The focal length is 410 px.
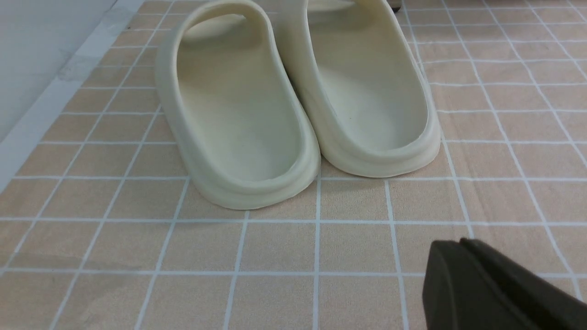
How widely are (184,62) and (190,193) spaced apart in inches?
4.74

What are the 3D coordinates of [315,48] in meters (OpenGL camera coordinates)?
(0.018, 0.111, -0.378)

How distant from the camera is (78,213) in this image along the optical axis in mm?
291

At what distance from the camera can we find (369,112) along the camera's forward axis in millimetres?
326

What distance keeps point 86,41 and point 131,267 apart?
33.3 cm

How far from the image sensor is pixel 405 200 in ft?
0.934

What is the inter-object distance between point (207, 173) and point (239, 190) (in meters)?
0.027

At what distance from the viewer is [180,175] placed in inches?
12.36

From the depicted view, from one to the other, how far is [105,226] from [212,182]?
8.0 cm

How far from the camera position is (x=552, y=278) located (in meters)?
0.238

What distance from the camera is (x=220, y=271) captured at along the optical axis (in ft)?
0.826

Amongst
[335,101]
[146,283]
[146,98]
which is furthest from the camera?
[146,98]

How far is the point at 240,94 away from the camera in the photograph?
351 mm

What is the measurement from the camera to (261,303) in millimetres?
236

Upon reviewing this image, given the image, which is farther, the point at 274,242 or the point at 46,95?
the point at 46,95

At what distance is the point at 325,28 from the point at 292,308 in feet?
0.827

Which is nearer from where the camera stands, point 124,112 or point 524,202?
point 524,202

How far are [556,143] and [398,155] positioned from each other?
137 mm

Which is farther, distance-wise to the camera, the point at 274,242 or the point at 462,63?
the point at 462,63

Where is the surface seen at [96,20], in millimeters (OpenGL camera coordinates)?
(-264, 199, -554)

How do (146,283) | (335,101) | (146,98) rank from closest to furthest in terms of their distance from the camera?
(146,283), (335,101), (146,98)

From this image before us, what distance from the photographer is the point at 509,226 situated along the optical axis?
0.869 feet

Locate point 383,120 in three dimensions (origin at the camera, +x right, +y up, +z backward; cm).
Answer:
(6.7, 3.8, -31.8)
